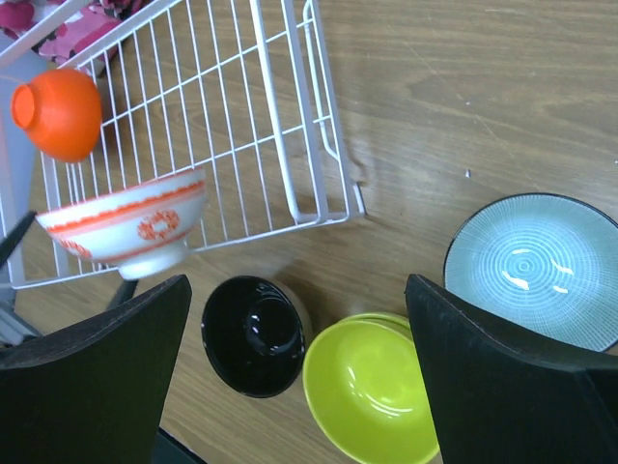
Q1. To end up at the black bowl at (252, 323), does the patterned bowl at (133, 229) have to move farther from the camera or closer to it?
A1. farther

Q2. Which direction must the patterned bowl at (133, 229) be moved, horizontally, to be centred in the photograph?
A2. right

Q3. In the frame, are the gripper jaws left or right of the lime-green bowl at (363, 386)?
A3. left

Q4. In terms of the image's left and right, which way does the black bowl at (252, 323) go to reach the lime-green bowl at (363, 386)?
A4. right

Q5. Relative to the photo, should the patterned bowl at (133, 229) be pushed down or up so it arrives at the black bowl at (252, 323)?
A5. down

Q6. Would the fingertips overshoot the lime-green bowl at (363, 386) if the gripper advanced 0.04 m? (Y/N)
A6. Y.

